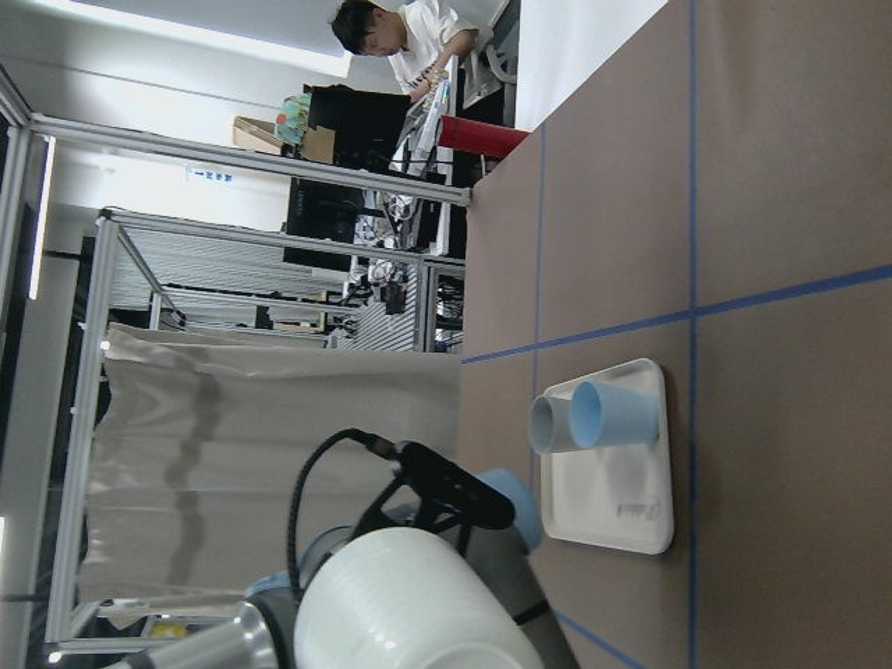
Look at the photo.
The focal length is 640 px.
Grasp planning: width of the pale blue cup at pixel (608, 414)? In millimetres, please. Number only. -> 67
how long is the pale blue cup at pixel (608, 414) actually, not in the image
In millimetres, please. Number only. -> 100
